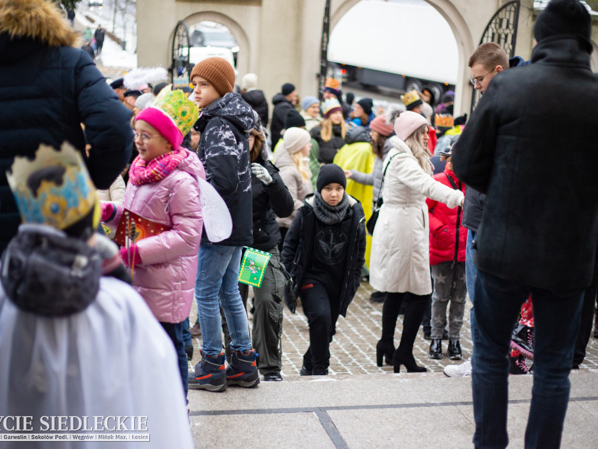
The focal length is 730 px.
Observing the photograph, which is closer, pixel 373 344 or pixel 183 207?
pixel 183 207

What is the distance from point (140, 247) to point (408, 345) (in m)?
2.99

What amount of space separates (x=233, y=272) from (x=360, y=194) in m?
4.72

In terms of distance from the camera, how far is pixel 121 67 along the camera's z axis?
27.2m

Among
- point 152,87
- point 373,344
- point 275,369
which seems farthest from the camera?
point 152,87

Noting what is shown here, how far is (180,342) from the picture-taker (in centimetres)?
382

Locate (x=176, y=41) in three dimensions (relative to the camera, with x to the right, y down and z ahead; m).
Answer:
(-2.71, -4.05, 16.08)

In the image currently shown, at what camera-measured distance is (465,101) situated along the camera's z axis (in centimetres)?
1606

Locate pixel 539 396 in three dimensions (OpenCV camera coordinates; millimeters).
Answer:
(1032, 737, 3104)

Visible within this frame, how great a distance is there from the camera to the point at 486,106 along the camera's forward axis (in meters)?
3.02

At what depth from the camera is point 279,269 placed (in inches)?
217

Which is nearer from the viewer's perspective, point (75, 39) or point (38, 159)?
point (38, 159)

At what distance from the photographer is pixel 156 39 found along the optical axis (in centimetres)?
1615

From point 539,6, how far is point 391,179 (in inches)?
453

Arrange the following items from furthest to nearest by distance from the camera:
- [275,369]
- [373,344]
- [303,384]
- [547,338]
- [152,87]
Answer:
[152,87], [373,344], [275,369], [303,384], [547,338]

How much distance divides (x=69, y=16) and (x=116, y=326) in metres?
13.2

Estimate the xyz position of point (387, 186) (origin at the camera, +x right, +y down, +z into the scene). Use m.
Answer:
(0.72, -0.31, 5.91)

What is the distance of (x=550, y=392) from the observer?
3074 millimetres

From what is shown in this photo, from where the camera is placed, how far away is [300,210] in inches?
219

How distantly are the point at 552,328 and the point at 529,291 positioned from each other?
0.18 metres

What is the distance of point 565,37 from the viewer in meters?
3.01

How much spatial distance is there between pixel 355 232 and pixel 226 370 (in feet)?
5.43
